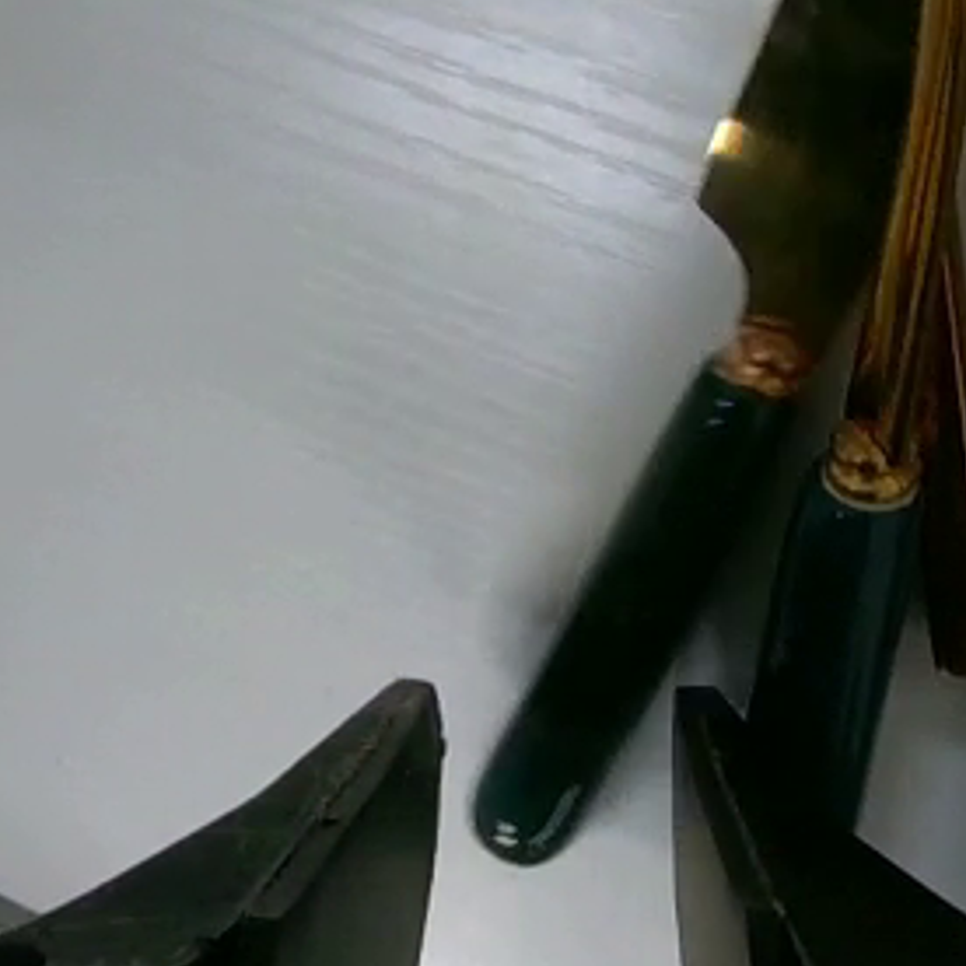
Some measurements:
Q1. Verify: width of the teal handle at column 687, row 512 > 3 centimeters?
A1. No.

